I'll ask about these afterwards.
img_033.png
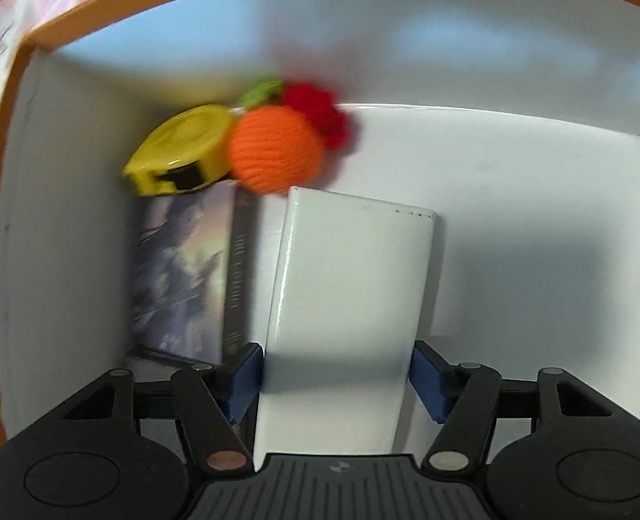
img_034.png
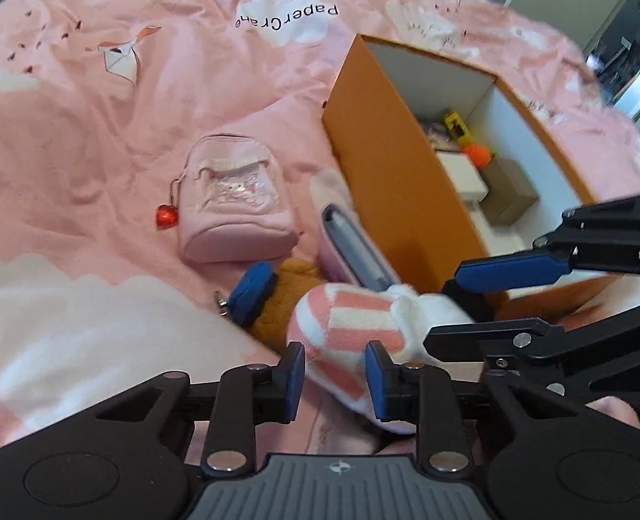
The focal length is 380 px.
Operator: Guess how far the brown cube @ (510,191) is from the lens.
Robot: The scene depth at the brown cube @ (510,191) is 350 mm.
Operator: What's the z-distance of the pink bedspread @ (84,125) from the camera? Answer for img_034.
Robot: The range from the camera to the pink bedspread @ (84,125) is 254 mm.
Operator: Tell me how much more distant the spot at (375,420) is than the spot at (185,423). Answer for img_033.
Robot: With the spot at (185,423) set to zero depth, the spot at (375,420) sits at 51 mm.
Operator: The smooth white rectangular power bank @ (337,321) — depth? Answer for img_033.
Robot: Seen from the camera, the smooth white rectangular power bank @ (337,321) lies at a depth of 125 mm.
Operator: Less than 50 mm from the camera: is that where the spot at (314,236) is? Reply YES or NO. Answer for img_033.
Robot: NO
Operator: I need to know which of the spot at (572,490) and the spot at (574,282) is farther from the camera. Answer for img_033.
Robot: Depth comparison of the spot at (572,490) and the spot at (574,282): the farther is the spot at (574,282).
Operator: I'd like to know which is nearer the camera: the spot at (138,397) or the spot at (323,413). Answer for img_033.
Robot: Comparing the spot at (138,397) and the spot at (323,413), the smaller distance from the camera belongs to the spot at (138,397).
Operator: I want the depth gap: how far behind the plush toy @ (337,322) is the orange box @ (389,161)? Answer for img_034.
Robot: The additional distance from the camera to the orange box @ (389,161), beyond the plush toy @ (337,322), is 117 mm.
